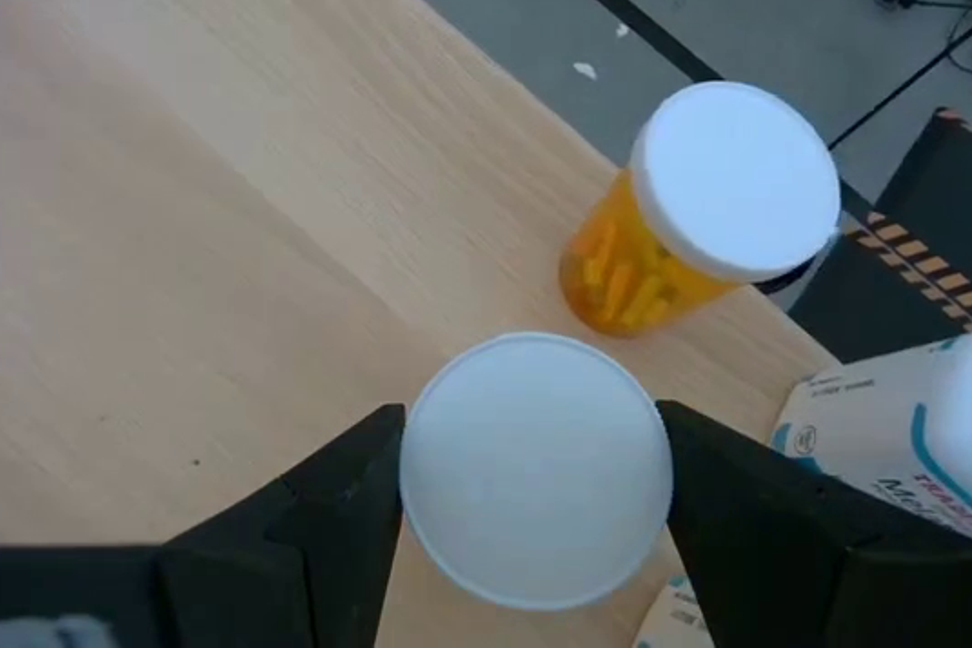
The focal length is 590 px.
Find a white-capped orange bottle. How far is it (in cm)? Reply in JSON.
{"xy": [714, 215], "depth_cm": 11.8}
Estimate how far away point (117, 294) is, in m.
0.16
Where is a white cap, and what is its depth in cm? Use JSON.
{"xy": [536, 460], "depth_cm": 9.6}
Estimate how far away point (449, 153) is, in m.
0.19
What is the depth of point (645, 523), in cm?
9.4
